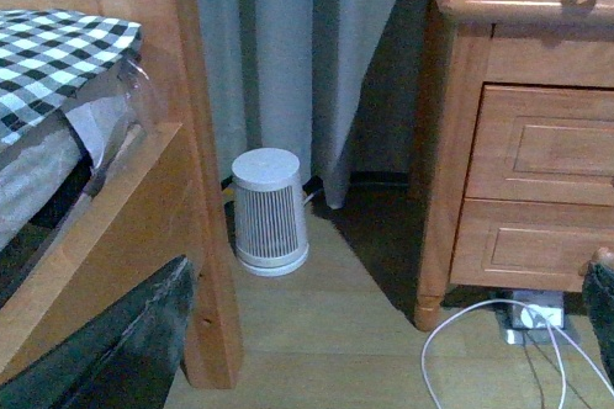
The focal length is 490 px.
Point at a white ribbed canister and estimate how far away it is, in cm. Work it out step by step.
Location: (269, 210)
Edge pixels: (268, 148), (272, 276)
Span in the image = √((272 - 268)² + (276 - 148)²) = 128 px
Physical span ≈ 22.9 cm
Depth = focal length · physical span / span in the image = 490 · 22.9 / 128 = 87.7 cm
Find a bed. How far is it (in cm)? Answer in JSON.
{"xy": [26, 70], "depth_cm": 29.7}
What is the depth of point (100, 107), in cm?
35.8
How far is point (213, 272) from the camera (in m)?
0.54
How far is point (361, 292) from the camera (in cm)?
85.7
